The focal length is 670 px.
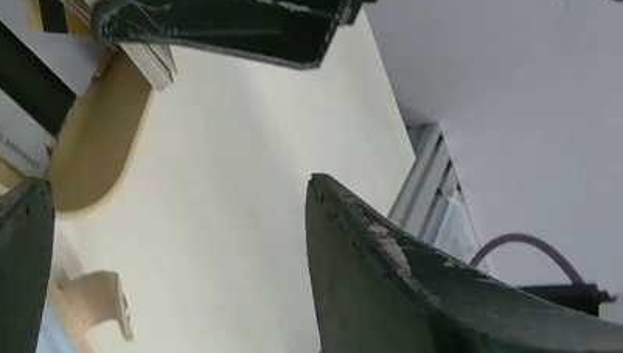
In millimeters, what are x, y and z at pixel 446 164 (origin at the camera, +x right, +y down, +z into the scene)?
(131, -15, 713)

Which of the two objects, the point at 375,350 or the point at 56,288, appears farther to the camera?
the point at 56,288

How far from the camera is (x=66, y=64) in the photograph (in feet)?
0.81

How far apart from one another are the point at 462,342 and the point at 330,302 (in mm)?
58

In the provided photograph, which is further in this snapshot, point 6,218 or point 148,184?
point 148,184

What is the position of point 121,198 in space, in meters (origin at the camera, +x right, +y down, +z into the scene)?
(-0.084, 0.010, 0.292)

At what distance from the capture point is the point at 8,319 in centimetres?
10.4

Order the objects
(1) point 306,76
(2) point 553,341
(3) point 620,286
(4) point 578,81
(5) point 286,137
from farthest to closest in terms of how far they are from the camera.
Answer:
(3) point 620,286 > (4) point 578,81 > (1) point 306,76 > (5) point 286,137 > (2) point 553,341

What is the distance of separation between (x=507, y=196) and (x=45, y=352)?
0.57 metres

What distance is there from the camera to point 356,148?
52.3cm

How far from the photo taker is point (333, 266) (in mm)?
125

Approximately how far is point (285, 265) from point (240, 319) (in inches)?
2.20

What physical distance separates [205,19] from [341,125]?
29.5 centimetres

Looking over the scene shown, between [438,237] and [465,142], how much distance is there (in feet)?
0.38

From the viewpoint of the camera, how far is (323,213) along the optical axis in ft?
0.42

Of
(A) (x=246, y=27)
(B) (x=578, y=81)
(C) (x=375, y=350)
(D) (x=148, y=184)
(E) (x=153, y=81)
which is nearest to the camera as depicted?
(C) (x=375, y=350)

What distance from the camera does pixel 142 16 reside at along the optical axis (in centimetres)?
20.9

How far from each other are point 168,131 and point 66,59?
0.09 m

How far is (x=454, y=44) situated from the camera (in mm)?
658

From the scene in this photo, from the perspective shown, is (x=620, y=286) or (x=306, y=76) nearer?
(x=306, y=76)

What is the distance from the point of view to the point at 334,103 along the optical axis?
501mm

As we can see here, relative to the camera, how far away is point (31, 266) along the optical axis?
0.12 metres

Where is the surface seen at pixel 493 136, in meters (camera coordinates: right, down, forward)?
(0.172, -0.042, 0.696)
